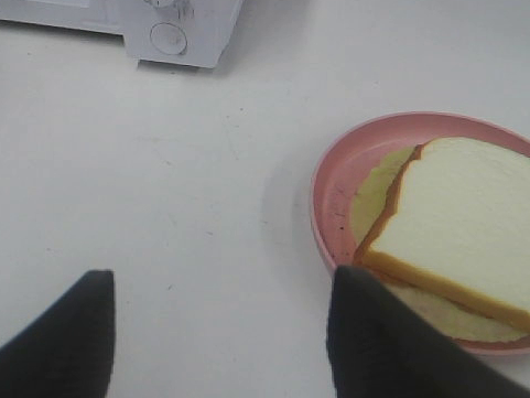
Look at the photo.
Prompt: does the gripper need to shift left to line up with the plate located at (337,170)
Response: Nope

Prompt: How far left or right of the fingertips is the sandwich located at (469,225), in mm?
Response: Right 170 mm

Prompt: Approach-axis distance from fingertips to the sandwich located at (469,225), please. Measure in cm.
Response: 22.6 cm

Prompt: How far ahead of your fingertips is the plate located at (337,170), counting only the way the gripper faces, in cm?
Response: 31.7 cm

